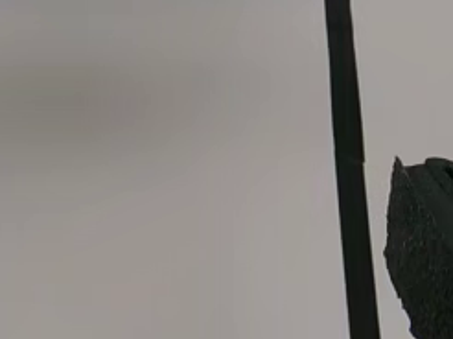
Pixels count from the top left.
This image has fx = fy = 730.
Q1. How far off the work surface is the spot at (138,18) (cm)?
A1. 0.0 cm.

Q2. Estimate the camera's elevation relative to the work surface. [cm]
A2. 43.2 cm.

